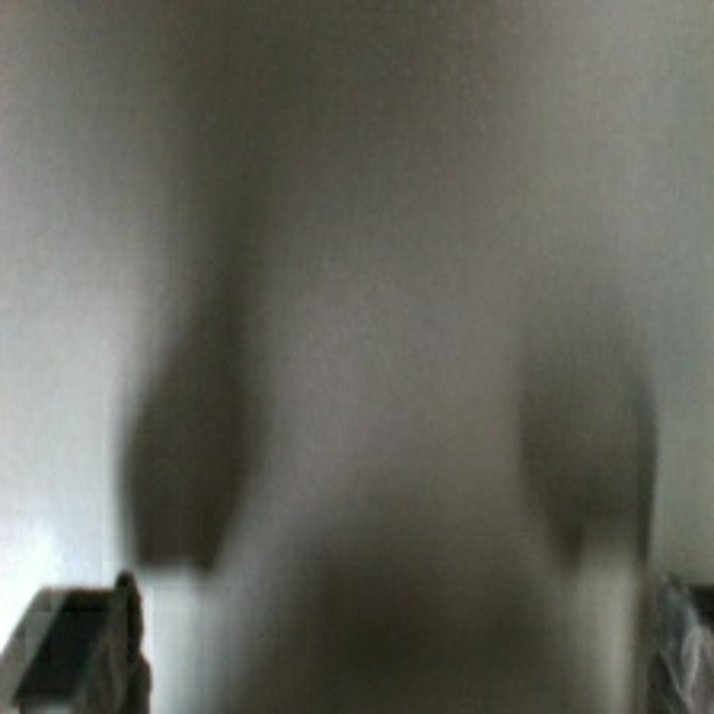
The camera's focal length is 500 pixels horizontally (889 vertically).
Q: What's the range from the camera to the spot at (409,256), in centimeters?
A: The camera is separated from the spot at (409,256) by 8 cm.
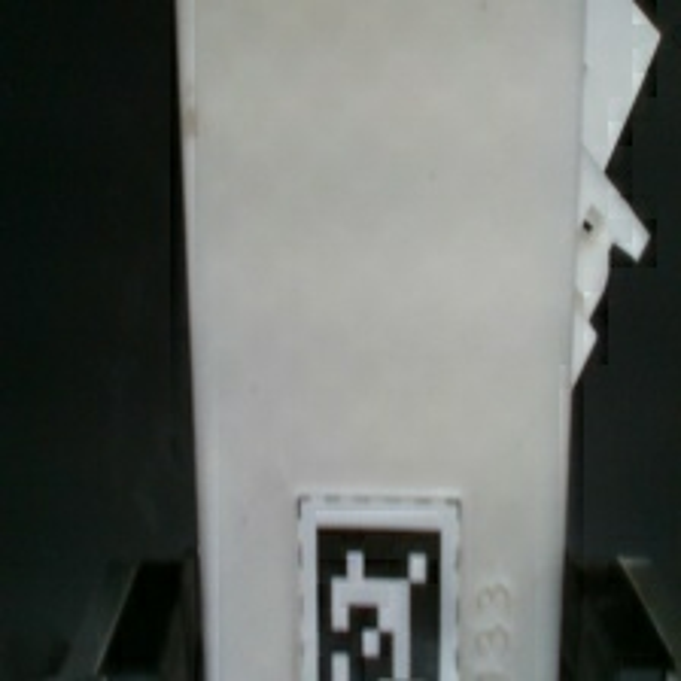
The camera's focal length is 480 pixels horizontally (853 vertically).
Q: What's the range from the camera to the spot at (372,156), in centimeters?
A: The camera is separated from the spot at (372,156) by 10 cm.
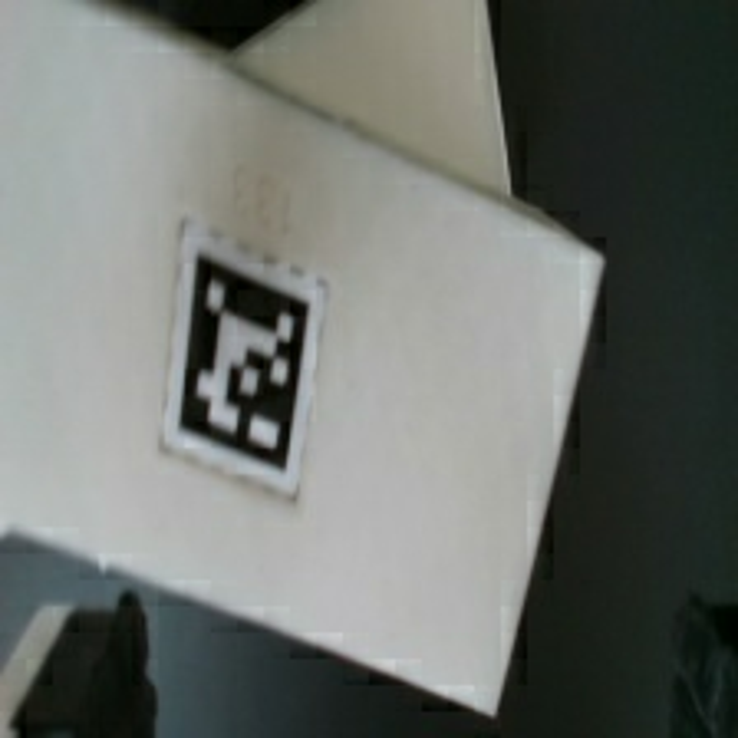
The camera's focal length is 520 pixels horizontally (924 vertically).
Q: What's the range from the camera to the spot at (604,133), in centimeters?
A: The camera is separated from the spot at (604,133) by 25 cm.
